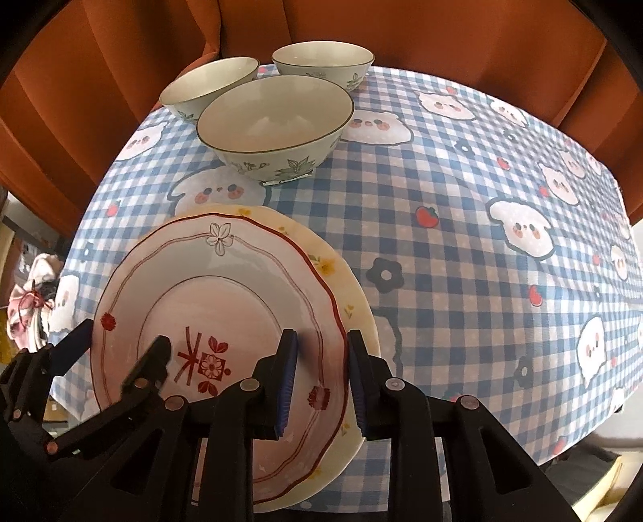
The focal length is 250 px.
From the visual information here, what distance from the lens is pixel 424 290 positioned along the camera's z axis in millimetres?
181

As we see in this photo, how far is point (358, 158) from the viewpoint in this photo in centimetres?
22.9

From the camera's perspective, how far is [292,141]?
19.5 cm

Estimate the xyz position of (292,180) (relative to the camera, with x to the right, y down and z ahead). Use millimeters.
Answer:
(-25, -88, 216)

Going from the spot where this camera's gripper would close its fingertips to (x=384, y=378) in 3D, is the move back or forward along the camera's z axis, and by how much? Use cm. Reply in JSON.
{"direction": "back", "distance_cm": 4.9}

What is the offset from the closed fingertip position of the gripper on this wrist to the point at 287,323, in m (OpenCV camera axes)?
(-0.019, -0.010, 0.004)

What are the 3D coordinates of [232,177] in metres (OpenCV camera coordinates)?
(-0.086, -0.098, 0.223)

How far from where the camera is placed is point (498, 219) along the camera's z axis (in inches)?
8.05

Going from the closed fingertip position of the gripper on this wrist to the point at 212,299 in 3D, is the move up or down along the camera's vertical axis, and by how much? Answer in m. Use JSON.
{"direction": "up", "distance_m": 0.021}

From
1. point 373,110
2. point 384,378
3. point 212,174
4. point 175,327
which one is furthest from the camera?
point 373,110

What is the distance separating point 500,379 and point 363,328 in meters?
0.144

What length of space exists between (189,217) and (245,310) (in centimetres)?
7.1

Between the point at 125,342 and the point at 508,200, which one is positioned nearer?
the point at 125,342

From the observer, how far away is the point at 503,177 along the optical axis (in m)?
0.228

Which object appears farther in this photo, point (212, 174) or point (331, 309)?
point (212, 174)

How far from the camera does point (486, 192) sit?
0.218 m

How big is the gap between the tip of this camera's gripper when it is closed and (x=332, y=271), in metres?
0.041

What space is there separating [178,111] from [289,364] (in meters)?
0.274

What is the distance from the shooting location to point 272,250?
0.134 meters

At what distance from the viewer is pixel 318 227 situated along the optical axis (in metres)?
0.201

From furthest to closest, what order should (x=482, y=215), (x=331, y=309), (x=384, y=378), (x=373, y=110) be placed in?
(x=373, y=110)
(x=482, y=215)
(x=331, y=309)
(x=384, y=378)

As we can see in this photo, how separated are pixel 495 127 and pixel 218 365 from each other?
18.63 inches

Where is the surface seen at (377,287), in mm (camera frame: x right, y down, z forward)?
(43, 9, 183)

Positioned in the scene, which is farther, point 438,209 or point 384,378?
point 438,209

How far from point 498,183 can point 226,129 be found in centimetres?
30.1

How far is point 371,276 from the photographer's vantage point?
18.6 cm

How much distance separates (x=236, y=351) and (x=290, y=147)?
12.8 centimetres
